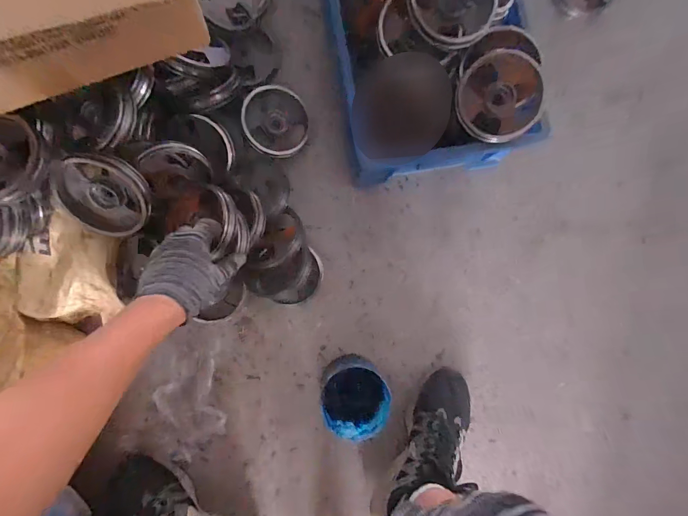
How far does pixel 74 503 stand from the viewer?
50.5 centimetres

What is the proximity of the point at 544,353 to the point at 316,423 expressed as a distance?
0.45m

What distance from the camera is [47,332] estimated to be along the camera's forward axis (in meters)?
0.55

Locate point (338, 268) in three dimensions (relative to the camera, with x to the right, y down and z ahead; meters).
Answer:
(-0.009, 0.018, 0.639)

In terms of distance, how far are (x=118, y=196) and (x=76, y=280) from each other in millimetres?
133

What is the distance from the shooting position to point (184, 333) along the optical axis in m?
0.61

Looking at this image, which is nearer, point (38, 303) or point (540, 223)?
point (38, 303)

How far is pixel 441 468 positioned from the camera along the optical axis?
21.44 inches

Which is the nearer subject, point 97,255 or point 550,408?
point 97,255

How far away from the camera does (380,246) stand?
64.6 cm

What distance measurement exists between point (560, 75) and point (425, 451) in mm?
713

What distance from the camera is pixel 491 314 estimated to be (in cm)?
66.8

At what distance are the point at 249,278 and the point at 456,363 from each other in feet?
1.35

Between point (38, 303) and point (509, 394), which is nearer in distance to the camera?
point (38, 303)

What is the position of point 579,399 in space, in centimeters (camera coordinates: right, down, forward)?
(43.0, 25.9, 63.9)

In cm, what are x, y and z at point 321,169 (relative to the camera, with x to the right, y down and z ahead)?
(-4.0, -15.9, 62.9)

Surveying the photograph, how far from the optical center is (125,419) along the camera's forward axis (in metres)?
0.60

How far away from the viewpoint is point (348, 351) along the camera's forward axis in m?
0.64

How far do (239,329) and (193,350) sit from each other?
85 millimetres

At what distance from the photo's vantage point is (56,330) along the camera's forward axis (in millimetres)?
561

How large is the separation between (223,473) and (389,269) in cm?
46.6
